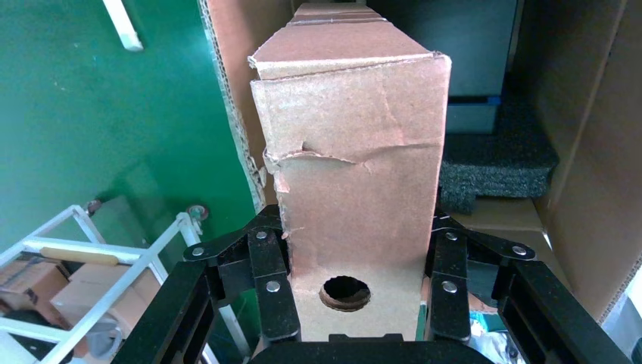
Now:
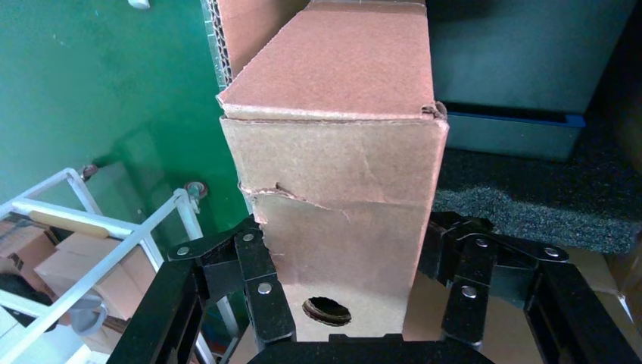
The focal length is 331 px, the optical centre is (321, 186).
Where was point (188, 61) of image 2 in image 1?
[181, 93]
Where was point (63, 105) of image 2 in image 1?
[66, 146]
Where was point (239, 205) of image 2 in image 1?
[240, 222]
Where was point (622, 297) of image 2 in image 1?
[545, 232]
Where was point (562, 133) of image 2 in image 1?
[485, 111]
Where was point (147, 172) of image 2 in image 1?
[148, 202]
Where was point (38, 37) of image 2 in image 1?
[41, 86]
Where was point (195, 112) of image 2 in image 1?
[191, 139]
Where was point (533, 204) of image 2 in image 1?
[464, 165]
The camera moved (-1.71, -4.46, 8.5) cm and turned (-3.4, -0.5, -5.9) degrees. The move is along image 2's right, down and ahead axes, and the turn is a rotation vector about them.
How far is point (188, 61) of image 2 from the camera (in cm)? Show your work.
In image 1: (181, 93)
Lens distortion: small
Without the rotation = (181, 93) rotated by (3.4, 0.5, 5.9) degrees = (193, 58)
Shift in x = 193 − 188 = 5 px, too small to triangulate
Depth ≈ 115.2 cm
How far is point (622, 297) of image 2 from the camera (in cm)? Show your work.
In image 1: (545, 232)
Lens distortion: small
Without the rotation = (545, 232) rotated by (3.4, 0.5, 5.9) degrees = (542, 235)
Shift in x = 542 − 622 = -80 px
Pixels from centre = 542 − 321 = 221 px
Depth = (focal length × move right − pixels from centre × move ahead) / shift = (331 × (-1.71) − 221 × 8.5) / (-80) = (-566.01 − 1878.5) / (-80) = -2444.51 / (-80) = 30.6 cm
